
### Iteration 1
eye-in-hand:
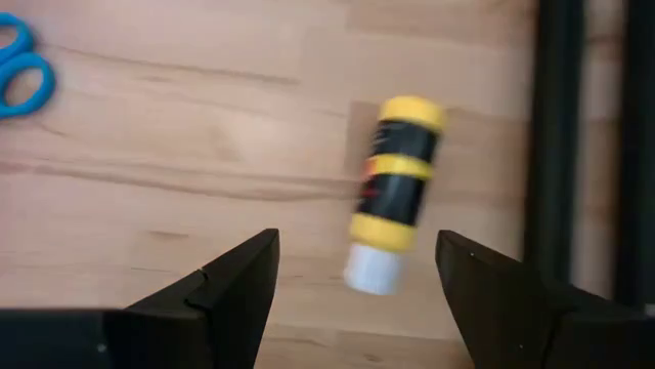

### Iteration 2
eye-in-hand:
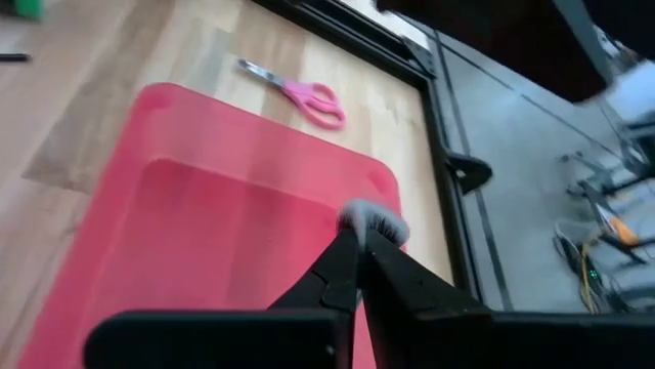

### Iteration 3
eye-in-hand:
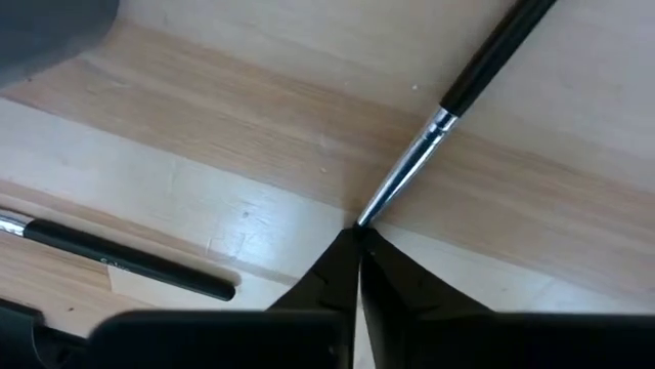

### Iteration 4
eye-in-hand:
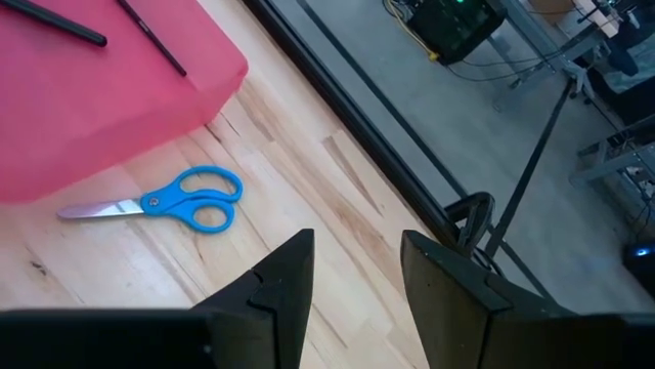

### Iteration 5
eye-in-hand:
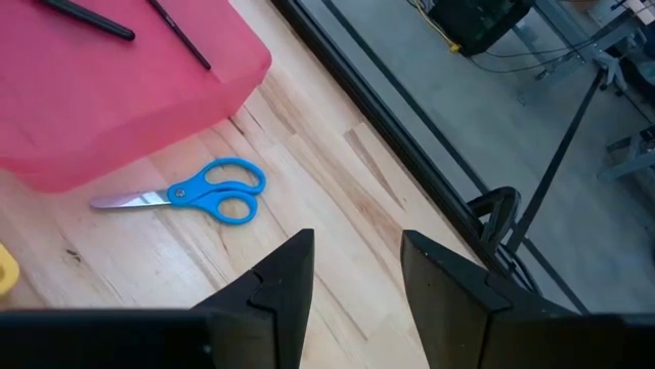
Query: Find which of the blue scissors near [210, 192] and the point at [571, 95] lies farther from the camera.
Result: point at [571, 95]
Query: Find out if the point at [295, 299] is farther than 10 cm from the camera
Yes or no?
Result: No
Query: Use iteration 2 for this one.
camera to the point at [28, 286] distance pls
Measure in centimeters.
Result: 17.5
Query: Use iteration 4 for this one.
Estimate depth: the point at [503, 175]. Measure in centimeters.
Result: 235.2
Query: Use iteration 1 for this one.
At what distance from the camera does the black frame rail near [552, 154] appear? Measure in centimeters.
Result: 18.6
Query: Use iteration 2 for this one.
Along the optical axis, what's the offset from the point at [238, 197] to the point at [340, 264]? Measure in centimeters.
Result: -18.4
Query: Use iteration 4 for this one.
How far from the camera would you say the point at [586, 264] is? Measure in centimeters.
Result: 239.2
